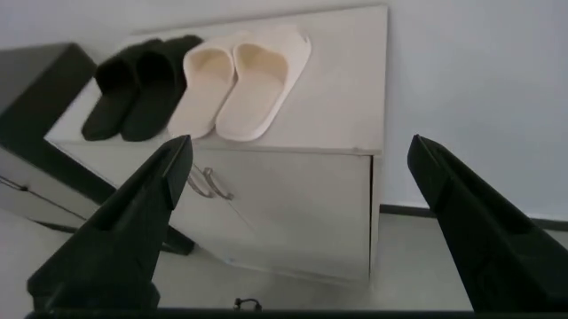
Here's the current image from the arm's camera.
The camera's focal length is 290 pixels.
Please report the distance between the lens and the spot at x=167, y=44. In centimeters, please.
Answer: 52.9 cm
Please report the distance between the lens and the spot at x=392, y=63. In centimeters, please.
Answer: 51.0 cm
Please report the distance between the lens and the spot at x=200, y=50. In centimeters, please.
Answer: 51.0 cm
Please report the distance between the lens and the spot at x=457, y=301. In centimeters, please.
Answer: 82.6 cm
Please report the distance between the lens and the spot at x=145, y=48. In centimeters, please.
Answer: 53.2 cm
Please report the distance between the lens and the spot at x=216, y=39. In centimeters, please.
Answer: 52.1 cm
